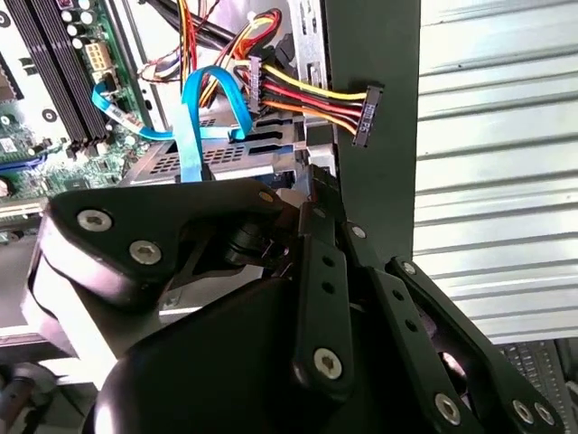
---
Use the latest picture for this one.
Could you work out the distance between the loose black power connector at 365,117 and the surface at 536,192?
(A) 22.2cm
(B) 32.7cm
(B) 32.7cm
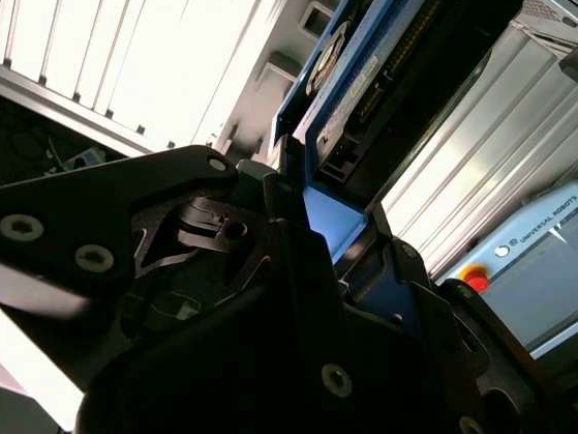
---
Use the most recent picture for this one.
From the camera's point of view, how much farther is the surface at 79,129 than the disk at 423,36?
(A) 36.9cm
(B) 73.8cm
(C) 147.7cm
(A) 36.9cm
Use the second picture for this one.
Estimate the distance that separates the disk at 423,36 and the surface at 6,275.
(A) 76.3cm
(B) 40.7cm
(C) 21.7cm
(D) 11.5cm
(D) 11.5cm
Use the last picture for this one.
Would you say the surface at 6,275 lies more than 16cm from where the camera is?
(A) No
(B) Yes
(A) No
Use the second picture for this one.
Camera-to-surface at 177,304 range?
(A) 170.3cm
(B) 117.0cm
(A) 170.3cm
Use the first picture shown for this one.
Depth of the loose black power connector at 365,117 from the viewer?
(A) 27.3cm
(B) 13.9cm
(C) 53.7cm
(B) 13.9cm
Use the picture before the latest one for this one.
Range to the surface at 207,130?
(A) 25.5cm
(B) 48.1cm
(A) 25.5cm
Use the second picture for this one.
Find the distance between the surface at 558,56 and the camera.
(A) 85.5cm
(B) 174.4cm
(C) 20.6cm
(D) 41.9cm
(D) 41.9cm
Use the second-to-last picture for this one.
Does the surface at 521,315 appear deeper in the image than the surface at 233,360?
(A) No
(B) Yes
(B) Yes
